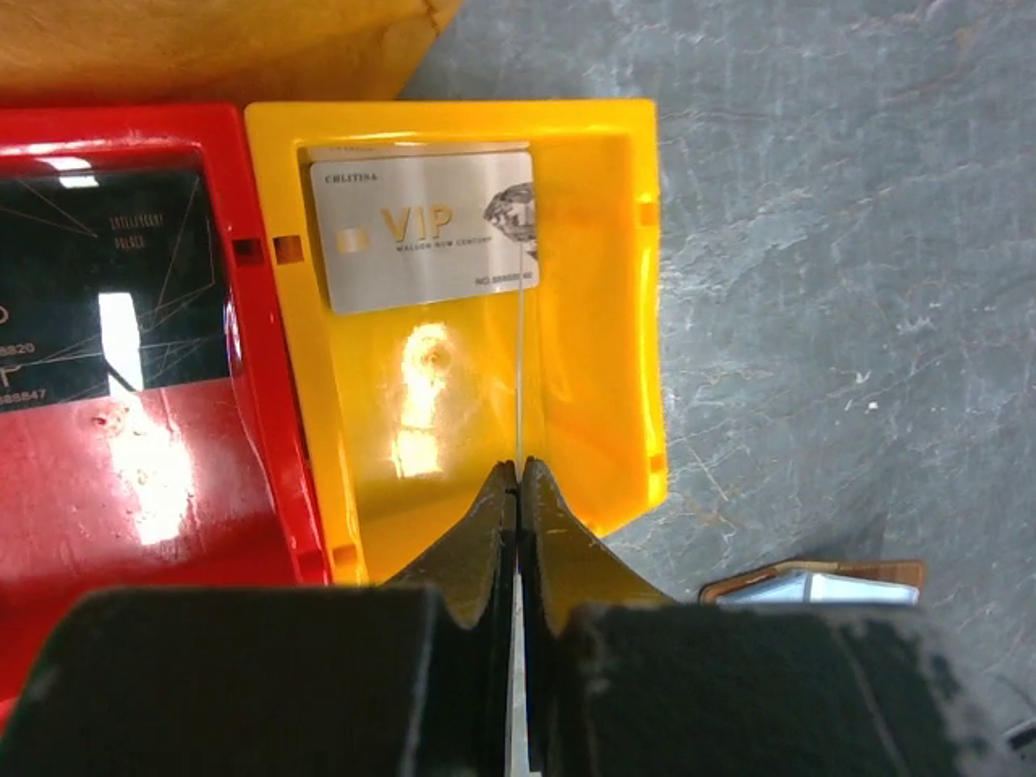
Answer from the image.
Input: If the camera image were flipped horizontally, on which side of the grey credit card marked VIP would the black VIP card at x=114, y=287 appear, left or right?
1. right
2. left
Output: 1. right
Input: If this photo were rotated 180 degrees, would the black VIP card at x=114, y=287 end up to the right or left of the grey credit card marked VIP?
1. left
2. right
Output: 2. right
